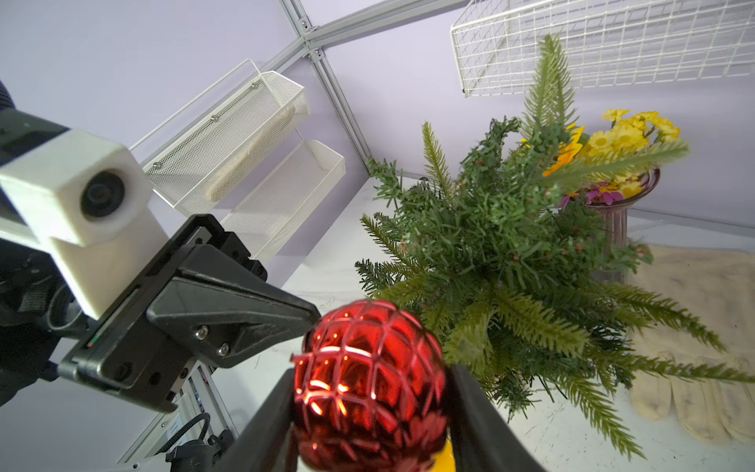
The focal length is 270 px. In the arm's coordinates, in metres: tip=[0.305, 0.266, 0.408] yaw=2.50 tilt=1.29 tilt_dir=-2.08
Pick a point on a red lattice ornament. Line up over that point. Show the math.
Red lattice ornament: at (371, 421)
Spot straight below the gripper: (374, 382)
Gap right in the image ≈ 0.004 m
Gap up in the image ≈ -0.014 m
Image right, in the arm's axes = (cos(yaw), sin(yaw)) = (cos(2.50), sin(2.50)) = (-0.801, 0.598)
Image up, in the arm's axes = (-sin(yaw), cos(yaw)) = (-0.598, -0.801)
Move = gap right * image right + gap up * image up = 0.004 * (-0.801, 0.598) + (-0.014) * (-0.598, -0.801) = (0.005, 0.014) m
New position = tip + move = (0.305, 0.266) + (0.005, 0.014) = (0.310, 0.280) m
Distance to move = sqrt(0.005^2 + 0.014^2) = 0.015 m
Lined up already (within 0.02 m)? 0.015 < 0.02, so yes
